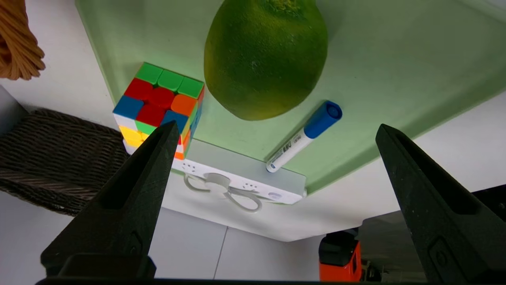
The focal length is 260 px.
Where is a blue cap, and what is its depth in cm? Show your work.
Pixel: (327, 115)
Edge pixels: (314, 112), (328, 126)
Size in pixels = sqrt((328 - 314)**2 + (126 - 112)**2) = 20 px
Physical size ~ 1.7 cm
Distance = focal length * physical size / size in pixels = 260 * 1.7 / 20 = 22.1 cm
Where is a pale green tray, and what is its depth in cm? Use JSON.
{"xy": [415, 65], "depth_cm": 16.5}
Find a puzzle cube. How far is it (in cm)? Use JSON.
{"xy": [162, 97], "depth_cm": 20.9}
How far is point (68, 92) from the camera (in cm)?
30.6
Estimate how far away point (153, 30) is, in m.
0.19
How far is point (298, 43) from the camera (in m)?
0.12
